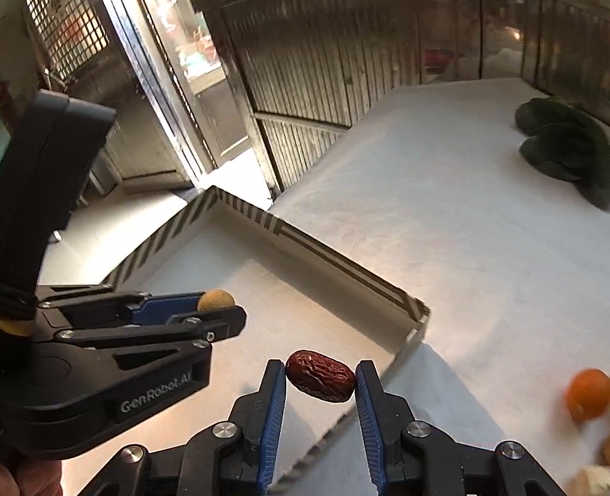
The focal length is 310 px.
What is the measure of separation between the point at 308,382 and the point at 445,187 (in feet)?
0.75

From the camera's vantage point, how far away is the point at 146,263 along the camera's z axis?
262mm

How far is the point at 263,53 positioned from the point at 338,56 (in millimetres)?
265

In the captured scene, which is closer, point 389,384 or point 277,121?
point 389,384

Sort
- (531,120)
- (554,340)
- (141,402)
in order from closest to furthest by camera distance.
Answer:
(141,402) → (554,340) → (531,120)

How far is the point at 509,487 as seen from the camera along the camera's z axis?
0.04m

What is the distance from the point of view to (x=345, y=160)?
1.059 ft

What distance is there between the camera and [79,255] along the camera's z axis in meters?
1.78

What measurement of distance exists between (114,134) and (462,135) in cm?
212.5

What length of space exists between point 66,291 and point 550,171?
0.42m

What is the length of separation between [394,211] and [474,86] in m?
0.32

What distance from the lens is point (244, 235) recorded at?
26.9cm

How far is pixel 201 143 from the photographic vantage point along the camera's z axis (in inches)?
70.65

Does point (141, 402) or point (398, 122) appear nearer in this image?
point (141, 402)

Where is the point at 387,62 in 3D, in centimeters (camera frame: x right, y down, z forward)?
(16.6, -39.8, 55.9)

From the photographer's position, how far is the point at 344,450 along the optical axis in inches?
5.74

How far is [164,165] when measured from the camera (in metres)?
1.80

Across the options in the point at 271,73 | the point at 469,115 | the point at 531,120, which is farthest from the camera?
the point at 271,73

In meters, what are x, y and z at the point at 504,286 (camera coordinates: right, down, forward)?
(0.141, 0.023, 0.188)

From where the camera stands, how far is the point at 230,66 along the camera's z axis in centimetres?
90.0

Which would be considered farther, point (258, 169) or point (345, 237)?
point (258, 169)

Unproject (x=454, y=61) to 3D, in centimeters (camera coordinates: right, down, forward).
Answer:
(26.4, -35.2, 45.0)

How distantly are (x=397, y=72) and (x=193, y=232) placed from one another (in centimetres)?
53.9
